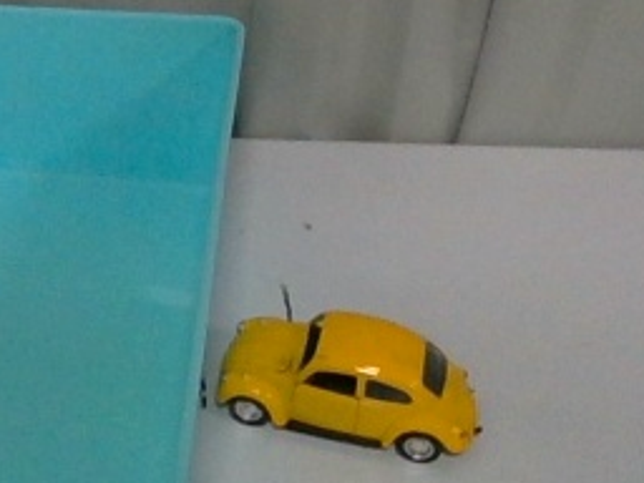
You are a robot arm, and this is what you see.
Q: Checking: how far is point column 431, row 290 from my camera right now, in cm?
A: 51.5 centimetres.
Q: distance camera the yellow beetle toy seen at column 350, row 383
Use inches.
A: 16.2 inches.
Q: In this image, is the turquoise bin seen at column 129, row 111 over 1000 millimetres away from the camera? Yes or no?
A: No.
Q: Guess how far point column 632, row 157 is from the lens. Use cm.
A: 63.0 centimetres.
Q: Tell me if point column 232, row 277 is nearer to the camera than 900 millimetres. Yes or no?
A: Yes.
